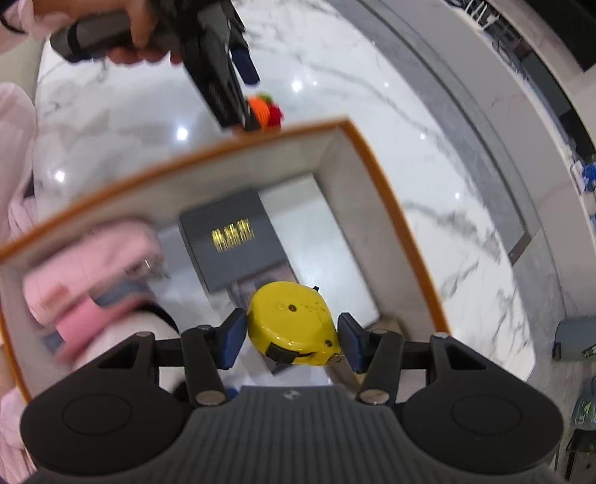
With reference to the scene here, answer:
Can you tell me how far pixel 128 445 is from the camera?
36 mm

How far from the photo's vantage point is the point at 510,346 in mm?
338

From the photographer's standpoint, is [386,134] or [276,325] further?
[386,134]

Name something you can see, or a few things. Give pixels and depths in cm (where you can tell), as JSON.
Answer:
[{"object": "orange box", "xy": [376, 179]}, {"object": "toy", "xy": [265, 110]}, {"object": "yellow tape measure", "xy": [292, 322], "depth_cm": 12.3}]

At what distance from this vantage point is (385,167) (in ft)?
1.131

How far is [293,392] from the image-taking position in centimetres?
5.8

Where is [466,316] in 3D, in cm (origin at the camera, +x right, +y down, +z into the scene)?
(22.6, 8.6, 32.3)

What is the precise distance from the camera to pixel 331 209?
0.300 metres

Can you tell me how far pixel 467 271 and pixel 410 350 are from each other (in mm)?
320

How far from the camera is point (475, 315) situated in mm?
328

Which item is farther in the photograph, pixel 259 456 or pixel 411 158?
pixel 411 158

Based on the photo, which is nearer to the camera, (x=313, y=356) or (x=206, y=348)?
(x=206, y=348)

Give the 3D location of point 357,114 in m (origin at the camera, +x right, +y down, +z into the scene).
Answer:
(0.081, -0.200, 0.357)

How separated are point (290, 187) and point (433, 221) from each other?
19.8 centimetres

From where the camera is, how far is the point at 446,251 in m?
0.338

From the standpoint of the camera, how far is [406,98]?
1.303 feet

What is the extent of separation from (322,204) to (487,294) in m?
0.282
